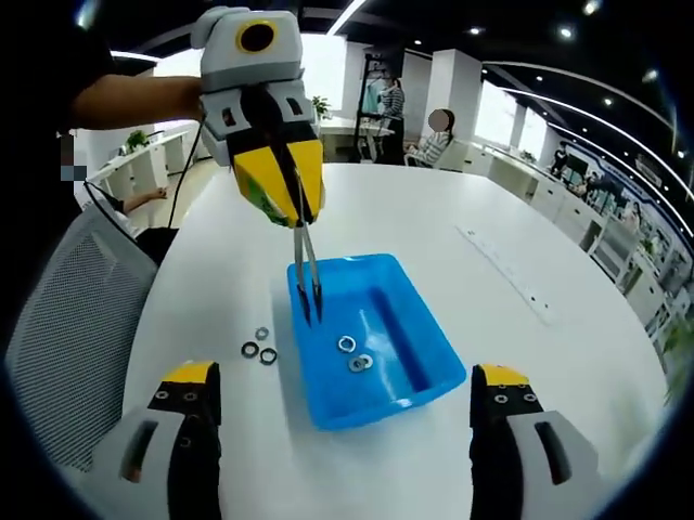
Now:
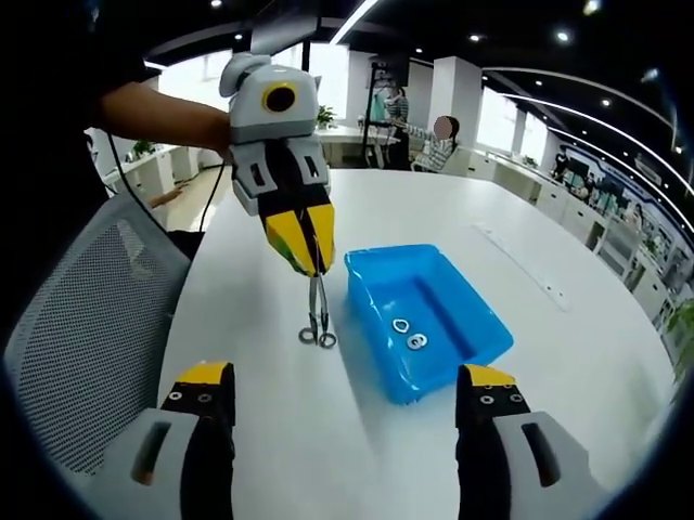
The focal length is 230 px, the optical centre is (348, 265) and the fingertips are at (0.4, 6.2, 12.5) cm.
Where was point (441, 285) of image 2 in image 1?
[398, 300]
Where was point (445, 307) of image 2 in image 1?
[400, 324]
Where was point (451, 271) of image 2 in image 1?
[407, 286]
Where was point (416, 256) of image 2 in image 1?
[373, 266]
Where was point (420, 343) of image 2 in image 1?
[363, 366]
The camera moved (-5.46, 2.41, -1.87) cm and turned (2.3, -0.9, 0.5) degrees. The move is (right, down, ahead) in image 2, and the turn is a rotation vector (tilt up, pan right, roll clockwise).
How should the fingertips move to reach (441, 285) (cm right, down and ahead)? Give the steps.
In image 1: (398, 300)
Lens distortion: too large to triangulate
Depth by eye ~ 26.7 cm
Right of the camera ~ 11.5 cm
Down from the camera ~ 2.5 cm
From the fingertips = (right, down, depth) - fingertips = (11.5, 2.5, 26.7) - (0.4, 6.2, 12.5) = (11.1, -3.7, 14.2) cm
Between the fingers? no
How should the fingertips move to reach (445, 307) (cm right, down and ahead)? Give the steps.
In image 1: (400, 324)
Lens distortion: too large to triangulate
Depth by eye ~ 25.8 cm
Right of the camera ~ 11.7 cm
Down from the camera ~ 5.1 cm
From the fingertips = (right, down, depth) - fingertips = (11.7, 5.1, 25.8) - (0.4, 6.2, 12.5) = (11.3, -1.1, 13.3) cm
Between the fingers? no
